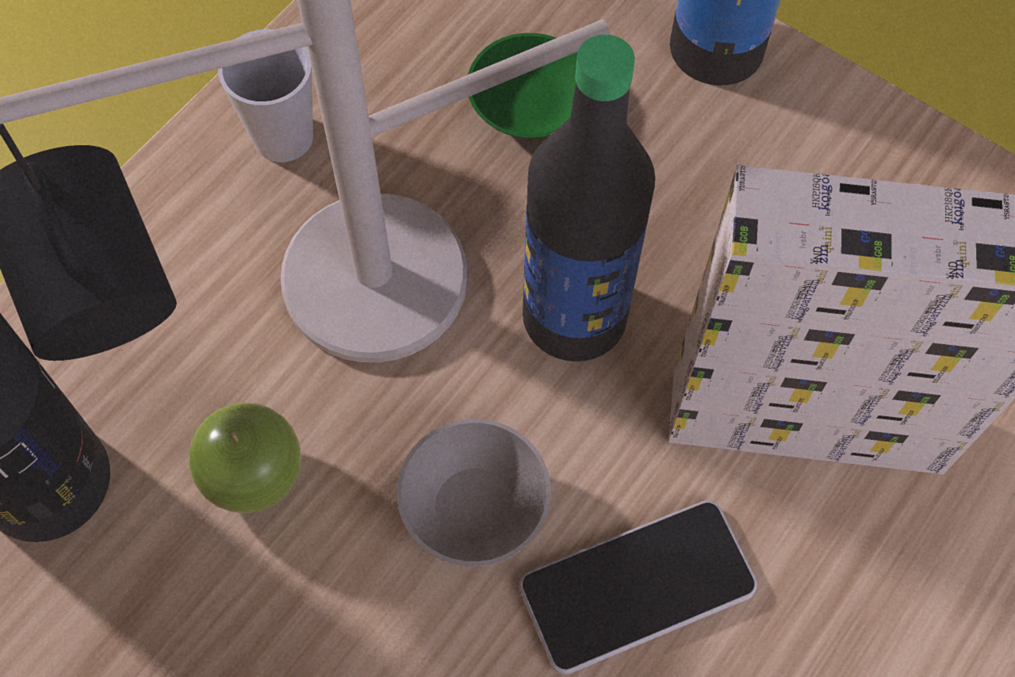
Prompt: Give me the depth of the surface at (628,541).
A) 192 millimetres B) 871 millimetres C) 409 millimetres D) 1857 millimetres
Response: B

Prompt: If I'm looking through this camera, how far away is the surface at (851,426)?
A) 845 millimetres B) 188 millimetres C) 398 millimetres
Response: A

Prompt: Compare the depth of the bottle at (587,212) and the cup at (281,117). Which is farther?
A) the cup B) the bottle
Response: A

